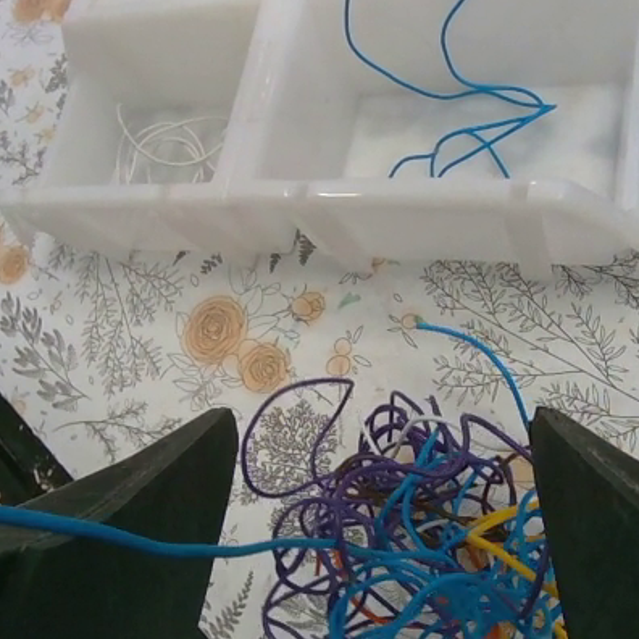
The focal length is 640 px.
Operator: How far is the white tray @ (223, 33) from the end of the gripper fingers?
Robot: approx. 26.7 centimetres
